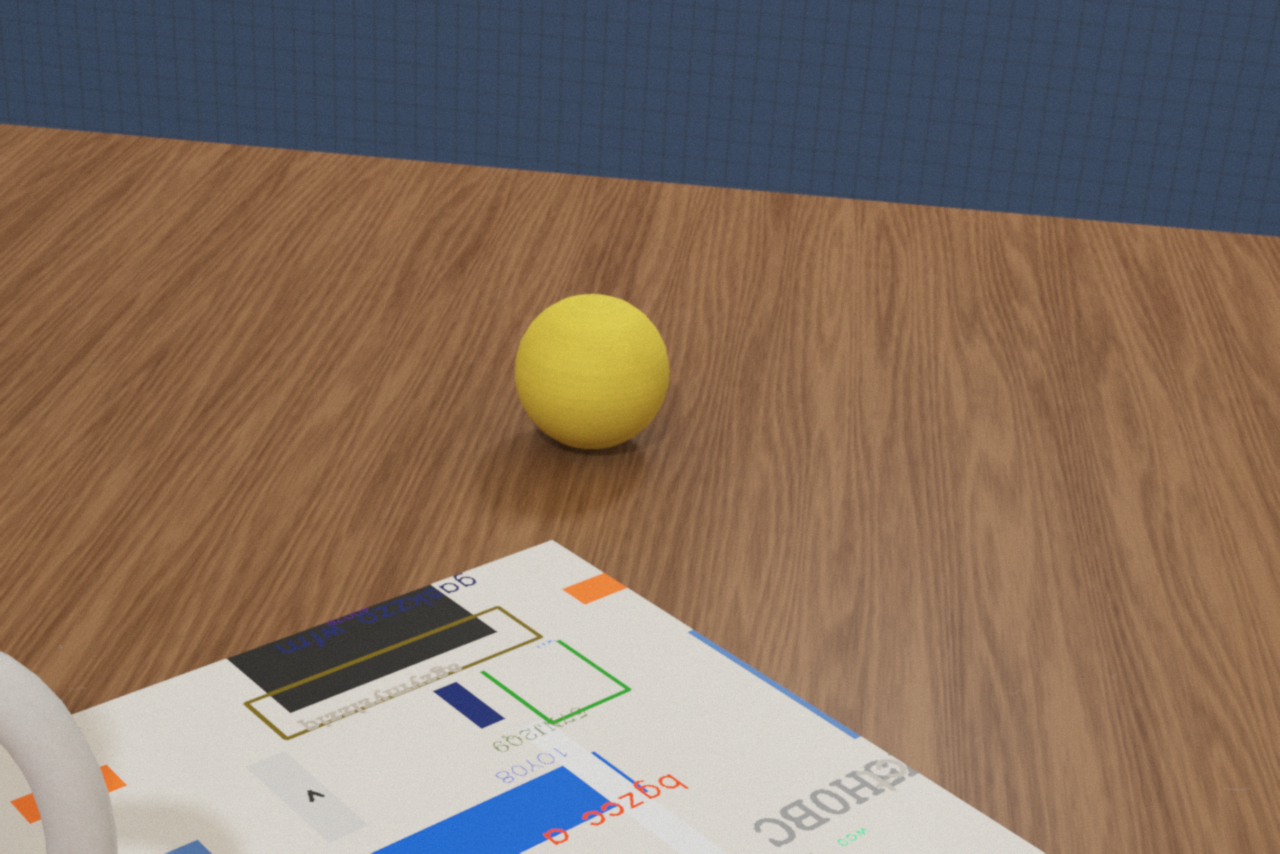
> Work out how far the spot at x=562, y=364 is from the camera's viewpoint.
Its depth is about 517 mm.
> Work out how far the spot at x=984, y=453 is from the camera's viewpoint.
Its depth is about 553 mm.
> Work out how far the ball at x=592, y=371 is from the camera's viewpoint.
Its depth is about 516 mm.
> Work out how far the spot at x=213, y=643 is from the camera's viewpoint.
Its depth is about 442 mm.
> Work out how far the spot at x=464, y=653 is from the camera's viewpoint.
Its depth is about 411 mm.
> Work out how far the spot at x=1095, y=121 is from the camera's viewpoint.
Its depth is about 2710 mm.
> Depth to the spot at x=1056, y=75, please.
The camera is 2694 mm from the spot at x=1056, y=75.
